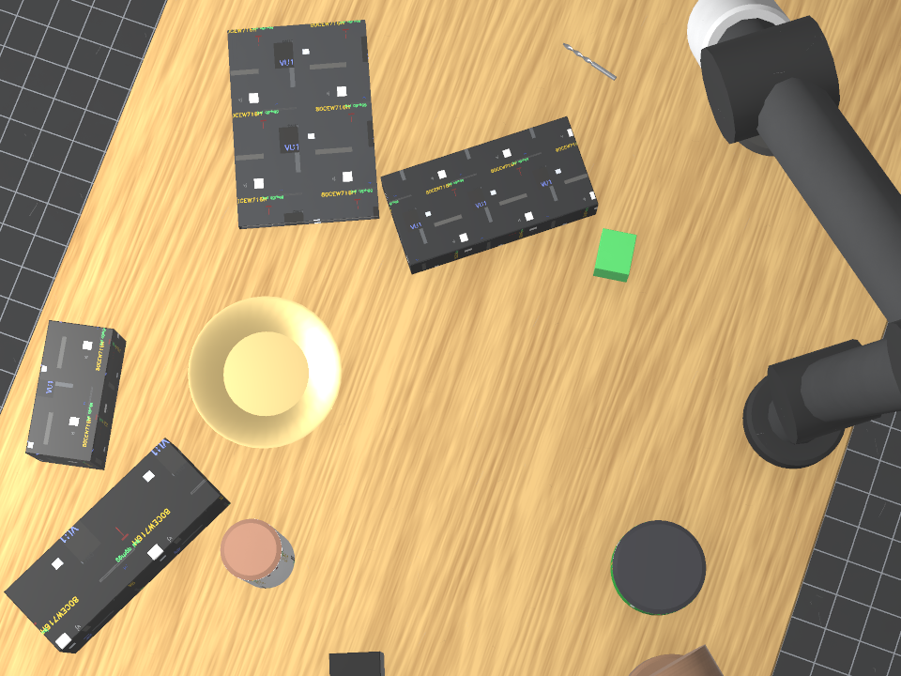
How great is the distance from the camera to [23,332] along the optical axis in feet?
8.34

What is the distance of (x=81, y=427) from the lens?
5.878 ft

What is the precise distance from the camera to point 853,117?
6.243 feet

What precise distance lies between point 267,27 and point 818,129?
29.48 inches

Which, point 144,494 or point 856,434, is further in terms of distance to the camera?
point 856,434

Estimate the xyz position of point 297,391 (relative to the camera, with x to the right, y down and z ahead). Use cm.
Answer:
(-14.4, 5.1, 185.8)

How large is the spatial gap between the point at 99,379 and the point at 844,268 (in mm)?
702

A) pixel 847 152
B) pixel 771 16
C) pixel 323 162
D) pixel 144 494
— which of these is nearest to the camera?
pixel 847 152

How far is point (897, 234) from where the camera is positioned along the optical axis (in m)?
1.27

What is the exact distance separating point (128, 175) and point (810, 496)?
71.3 cm

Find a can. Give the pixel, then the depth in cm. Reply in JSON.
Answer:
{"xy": [658, 567], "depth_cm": 179.4}

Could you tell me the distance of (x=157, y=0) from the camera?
2.62m

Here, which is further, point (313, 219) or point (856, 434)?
point (856, 434)

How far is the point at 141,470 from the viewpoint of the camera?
69.98 inches

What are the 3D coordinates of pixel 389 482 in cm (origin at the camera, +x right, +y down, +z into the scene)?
(-5.6, 13.4, 184.6)

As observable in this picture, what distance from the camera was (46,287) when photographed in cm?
255.2

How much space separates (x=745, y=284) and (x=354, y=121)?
0.40 m

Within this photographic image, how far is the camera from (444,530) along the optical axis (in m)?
1.84
